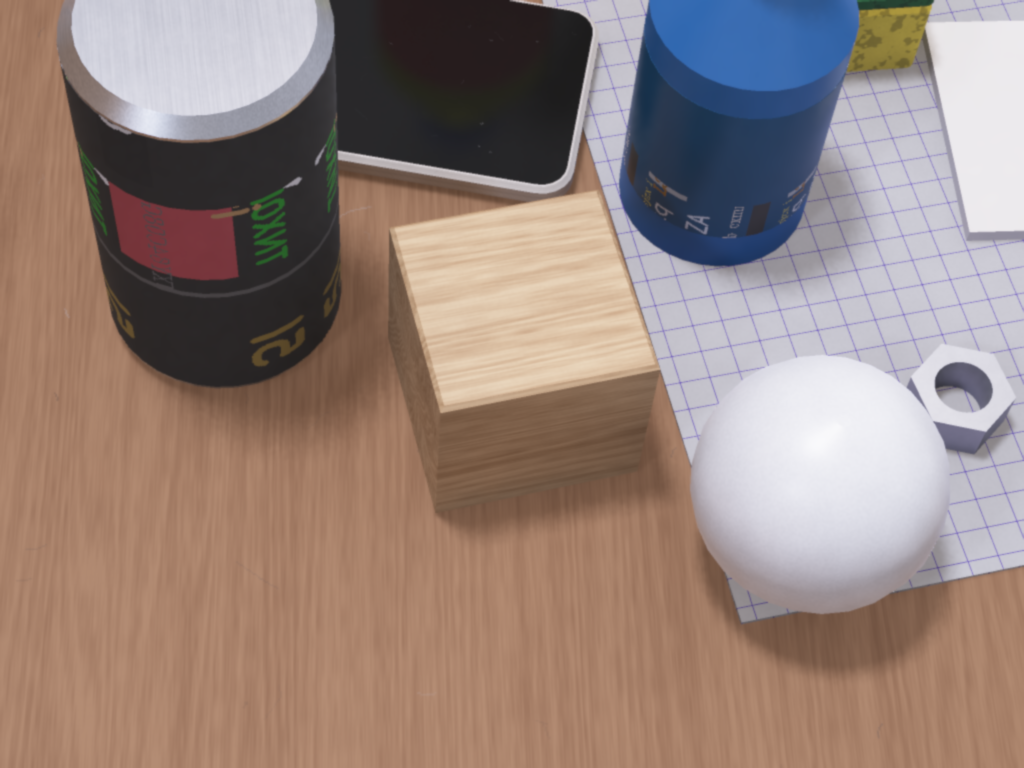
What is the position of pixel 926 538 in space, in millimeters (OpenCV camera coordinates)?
(104, 39, 525)

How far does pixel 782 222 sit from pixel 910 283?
1.72 inches

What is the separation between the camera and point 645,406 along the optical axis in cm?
54.9

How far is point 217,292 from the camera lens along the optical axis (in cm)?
54.2

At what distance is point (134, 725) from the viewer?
53.7cm

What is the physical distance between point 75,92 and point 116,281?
0.078 metres

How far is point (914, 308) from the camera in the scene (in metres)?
0.614

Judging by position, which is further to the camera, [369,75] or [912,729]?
[369,75]

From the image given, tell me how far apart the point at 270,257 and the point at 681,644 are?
149mm

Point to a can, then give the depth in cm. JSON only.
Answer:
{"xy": [210, 177], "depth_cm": 49.9}

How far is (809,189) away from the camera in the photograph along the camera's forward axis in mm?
612

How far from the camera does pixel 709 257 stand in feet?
2.013

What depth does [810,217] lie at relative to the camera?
62.8 cm

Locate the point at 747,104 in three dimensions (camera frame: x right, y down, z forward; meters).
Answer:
(0.062, -0.073, 0.552)

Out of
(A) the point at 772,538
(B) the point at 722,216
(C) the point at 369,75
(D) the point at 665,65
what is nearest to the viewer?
(A) the point at 772,538

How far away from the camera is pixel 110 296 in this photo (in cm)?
57.6

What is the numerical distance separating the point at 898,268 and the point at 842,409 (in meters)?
0.116

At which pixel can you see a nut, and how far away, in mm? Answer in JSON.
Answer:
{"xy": [974, 381], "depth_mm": 594}

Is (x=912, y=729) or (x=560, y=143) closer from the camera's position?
(x=912, y=729)
